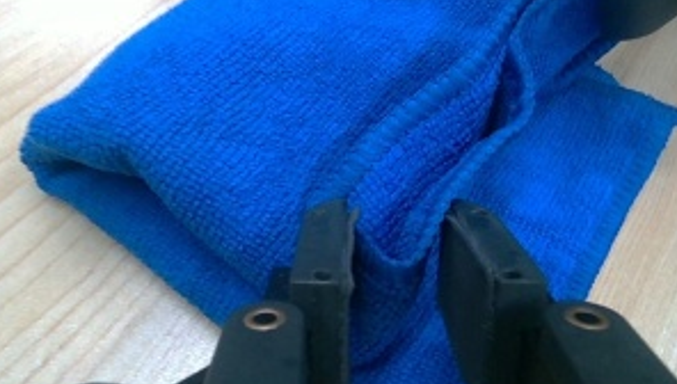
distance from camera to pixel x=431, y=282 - 11 centimeters
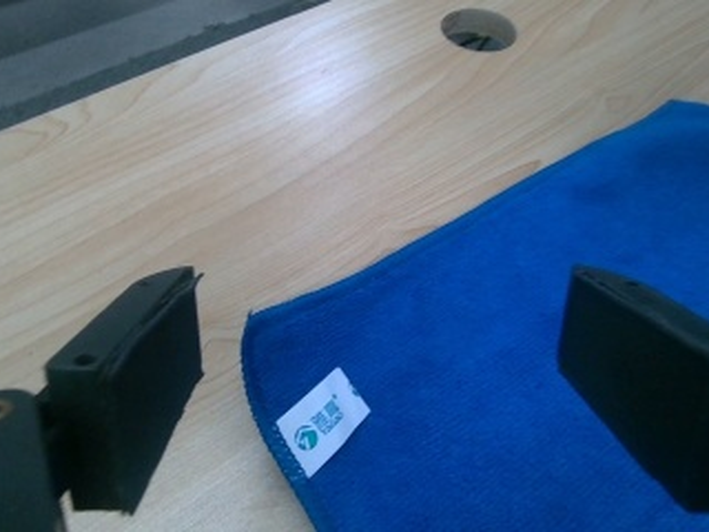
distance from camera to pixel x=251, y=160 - 25 centimeters
